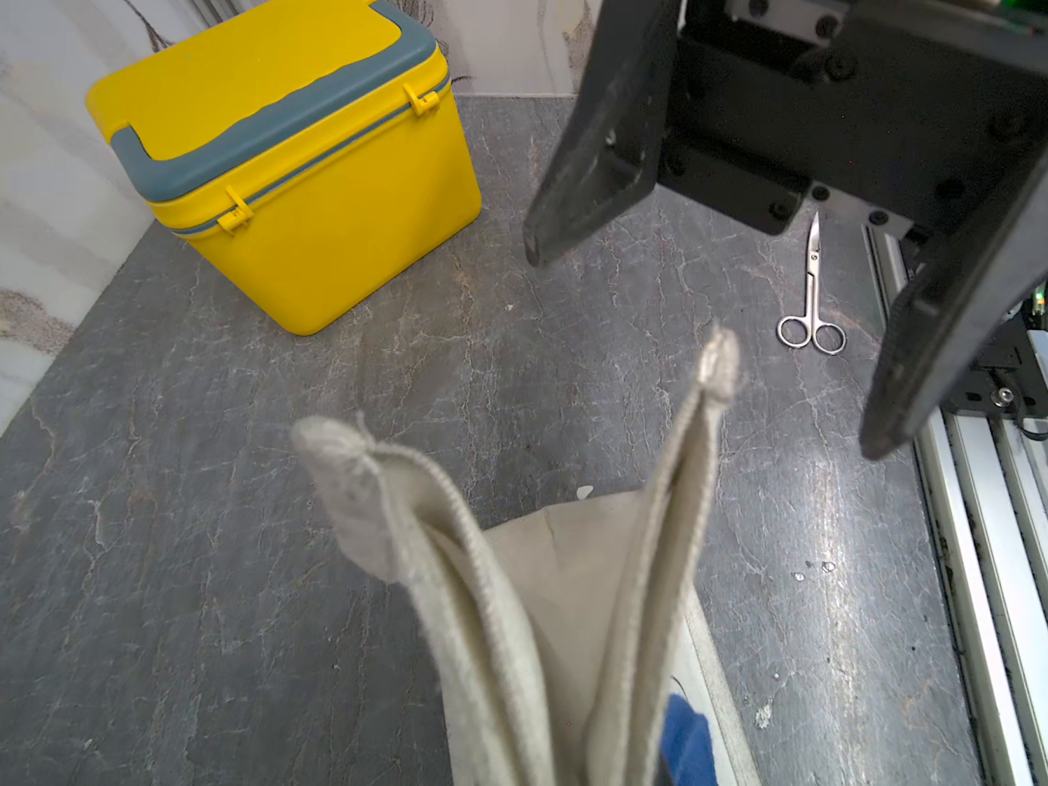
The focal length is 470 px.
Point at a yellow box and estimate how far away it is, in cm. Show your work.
Position in the image: (282, 133)
Edges: (170, 229), (445, 59)
Apparent size = sqrt((445 - 170)^2 + (229 - 59)^2) = 323 px
Real size ≈ 18.8 cm
Depth = focal length * real size / apparent size = 470 * 18.8 / 323 = 27.4 cm
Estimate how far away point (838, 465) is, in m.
0.307
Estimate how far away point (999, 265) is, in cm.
8.5
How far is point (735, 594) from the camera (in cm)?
28.4
